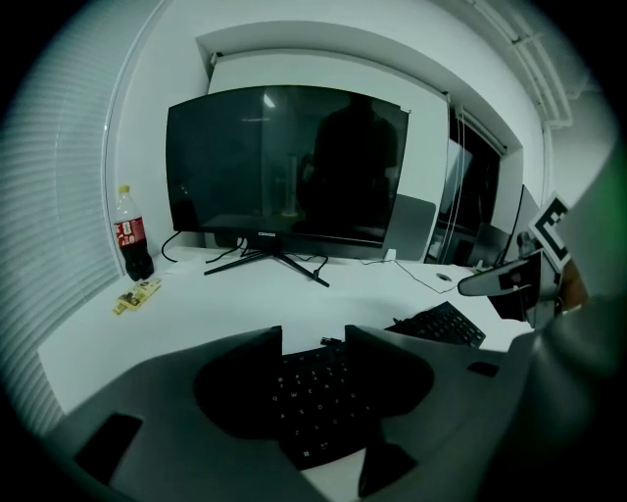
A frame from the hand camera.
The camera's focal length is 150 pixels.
How far back from the lens is the spot at (224, 240) (m)? 0.47
Which has more distance from the camera: the spot at (211, 138) or the spot at (202, 250)? spot at (202, 250)
Looking at this photo, would you say the spot at (409, 217) is nearer to the camera than the spot at (243, 290)? No.
Distance between the spot at (224, 240) and the spot at (202, 250) please
Answer in m. 0.11
From where the camera is, is the spot at (251, 281) the more distant one compared to the spot at (287, 171)? Yes.
Straight-line distance, the spot at (409, 217) to the spot at (287, 171) (m)? 0.43
how far is it the spot at (251, 281) to the spot at (211, 138)
Answer in m. 0.37
